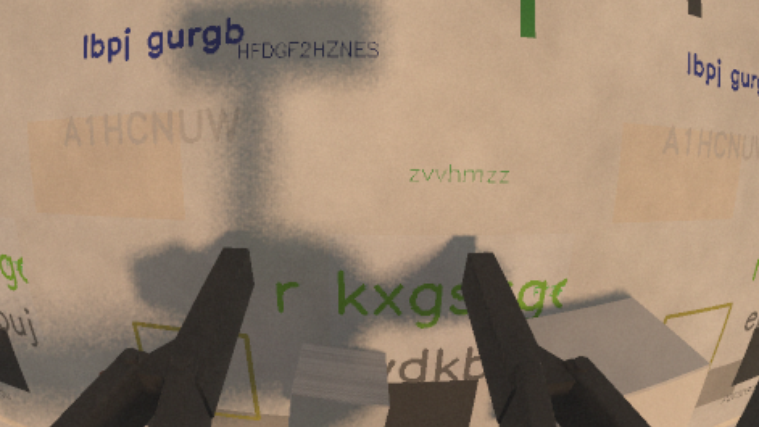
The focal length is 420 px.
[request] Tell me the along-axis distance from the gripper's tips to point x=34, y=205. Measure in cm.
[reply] 1.8cm
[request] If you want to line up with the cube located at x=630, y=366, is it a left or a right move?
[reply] Right
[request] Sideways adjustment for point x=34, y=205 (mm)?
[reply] 152mm to the left
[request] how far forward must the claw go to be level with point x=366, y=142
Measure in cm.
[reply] 2.4cm
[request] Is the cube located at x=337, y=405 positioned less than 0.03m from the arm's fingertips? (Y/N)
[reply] N
